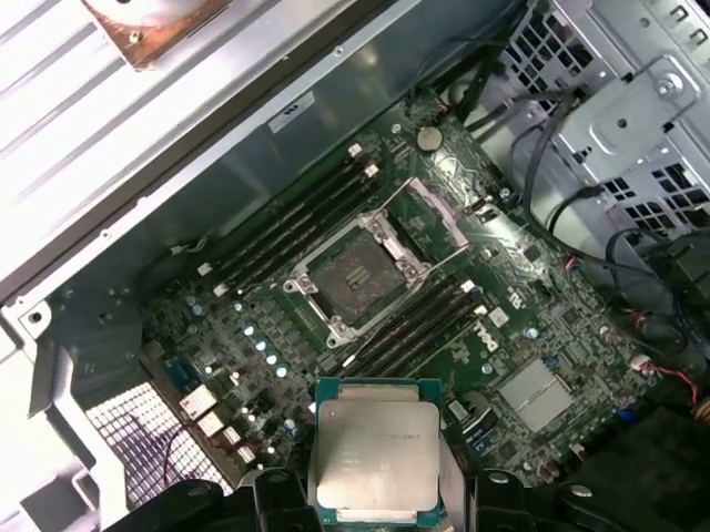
1. What is the depth value of the point at x=240, y=118? In cm, please.
About 20.2 centimeters.
2. Is the point at x=208, y=224 farther from the camera than the point at x=396, y=428, or is it the other way around?
The point at x=208, y=224.
3. Depth reading at the point at x=662, y=187? In cm, please.
About 30.5 centimeters.
